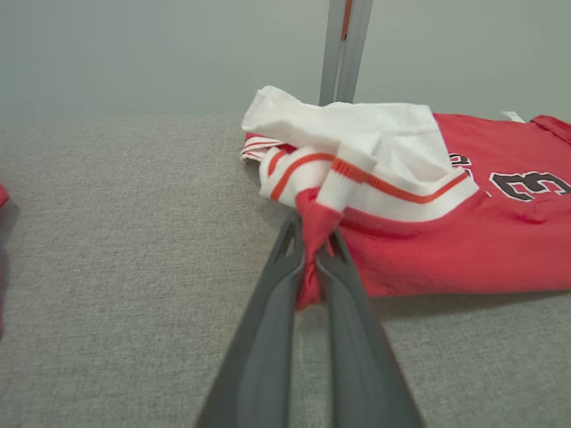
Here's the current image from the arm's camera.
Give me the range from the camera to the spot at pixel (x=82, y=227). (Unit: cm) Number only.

19

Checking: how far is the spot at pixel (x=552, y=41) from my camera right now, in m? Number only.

0.58

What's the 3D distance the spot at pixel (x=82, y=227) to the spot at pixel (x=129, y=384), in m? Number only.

0.11

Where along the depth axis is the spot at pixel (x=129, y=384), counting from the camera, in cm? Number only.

13

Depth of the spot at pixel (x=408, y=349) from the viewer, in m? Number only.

0.14

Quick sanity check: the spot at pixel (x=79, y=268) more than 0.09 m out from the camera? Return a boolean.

True

